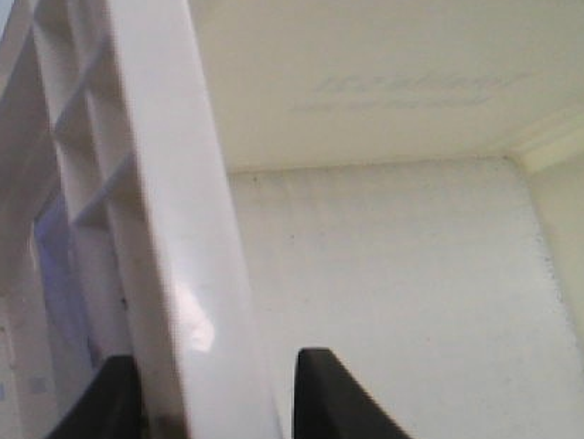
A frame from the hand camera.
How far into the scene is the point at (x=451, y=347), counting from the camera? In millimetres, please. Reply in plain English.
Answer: The range from the camera to the point at (x=451, y=347) is 411 mm.
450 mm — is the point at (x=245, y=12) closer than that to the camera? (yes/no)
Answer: yes
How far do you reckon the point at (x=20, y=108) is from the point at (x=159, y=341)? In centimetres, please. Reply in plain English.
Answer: The Euclidean distance from the point at (x=20, y=108) to the point at (x=159, y=341) measures 13.6 cm.
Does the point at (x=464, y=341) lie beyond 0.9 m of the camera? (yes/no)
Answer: no
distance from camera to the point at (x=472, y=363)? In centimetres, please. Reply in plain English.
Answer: The point at (x=472, y=363) is at a depth of 41.5 cm.
